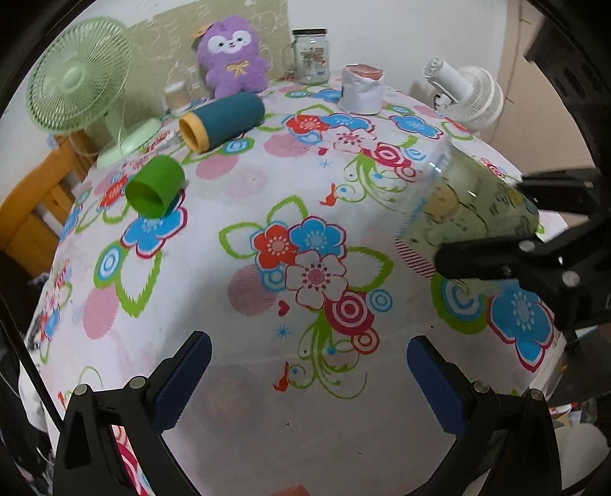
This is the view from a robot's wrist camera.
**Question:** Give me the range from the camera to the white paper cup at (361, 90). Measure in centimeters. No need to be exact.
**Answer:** Approximately 26 cm

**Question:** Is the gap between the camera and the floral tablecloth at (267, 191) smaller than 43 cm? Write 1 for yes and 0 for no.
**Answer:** 1

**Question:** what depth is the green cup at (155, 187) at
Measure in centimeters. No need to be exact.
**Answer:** Approximately 17 cm

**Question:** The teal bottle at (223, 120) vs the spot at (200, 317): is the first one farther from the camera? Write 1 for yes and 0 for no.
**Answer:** 1

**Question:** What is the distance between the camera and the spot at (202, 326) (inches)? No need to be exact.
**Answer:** Approximately 6 in

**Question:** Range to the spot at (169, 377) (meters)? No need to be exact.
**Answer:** Approximately 0.07 m

